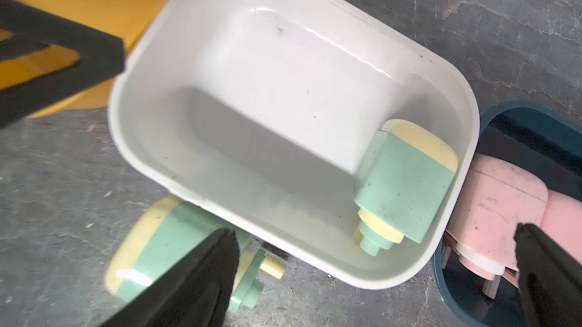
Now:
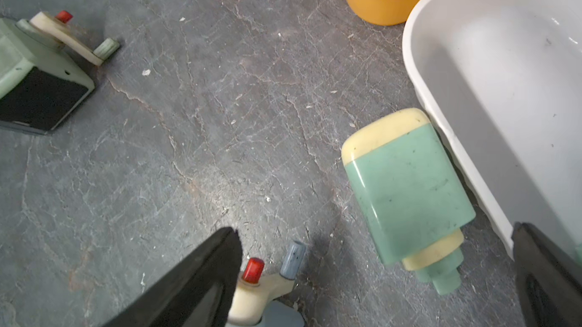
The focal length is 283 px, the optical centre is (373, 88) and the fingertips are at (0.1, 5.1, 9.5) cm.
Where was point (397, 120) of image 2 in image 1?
[141, 228]
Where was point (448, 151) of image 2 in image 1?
[205, 214]
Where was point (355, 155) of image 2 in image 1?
[123, 274]
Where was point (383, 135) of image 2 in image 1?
[134, 249]
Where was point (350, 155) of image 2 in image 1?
[118, 276]
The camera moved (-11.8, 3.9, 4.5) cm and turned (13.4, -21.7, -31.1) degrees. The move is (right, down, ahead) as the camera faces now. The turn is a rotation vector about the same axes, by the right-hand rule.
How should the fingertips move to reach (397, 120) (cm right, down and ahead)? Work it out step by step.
In image 1: (141, 228)
Lens distortion: small
Corrected for the turn = (141, 228) rotated by (-13.4, 21.7, 31.1) degrees = (223, 172)
Disparity in x = 223 − 397 = -174 px
Pixels from centre = 223 − 373 = -150 px
Depth = (focal length × move right − pixels from centre × move ahead) ÷ disparity = (283 × (-11.8) − (-150) × 4.5) ÷ (-174) = (-3339.4 − (-675)) ÷ (-174) = -2664.4 ÷ (-174) = 15.3 cm
Right of the camera = (x − centre x) × depth ÷ focal length = (397 − 373) × 15.3 ÷ 283 = 1.3 cm
Down from the camera = (y − centre y) × depth ÷ focal length = (120 − 88) × 15.3 ÷ 283 = 1.7 cm
From the fingertips = (right, down, depth) − fingertips = (1.3, 1.7, 15.3) − (0.1, 5.1, 9.5) = (1.2, -3.4, 5.8) cm
Between the fingers? no
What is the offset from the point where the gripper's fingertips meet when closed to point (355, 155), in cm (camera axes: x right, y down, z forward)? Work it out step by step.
In image 1: (123, 274)
Lens distortion: small
Corrected for the turn = (123, 274) rotated by (-13.4, 21.7, 31.1) degrees = (191, 197)
Disparity in x = 191 − 355 = -164 px
Pixels from centre = 191 − 373 = -182 px
Depth = (focal length × move right − pixels from centre × move ahead) ÷ disparity = (283 × (-11.8) − (-182) × 4.5) ÷ (-164) = (-3339.4 − (-819)) ÷ (-164) = -2520.4 ÷ (-164) = 15.4 cm
Right of the camera ≈ -1.0 cm
Down from the camera ≈ 3.4 cm
From the fingertips = (right, down, depth) − fingertips = (-1.0, 3.4, 15.4) − (0.1, 5.1, 9.5) = (-1.1, -1.7, 5.9) cm
Between the fingers? no
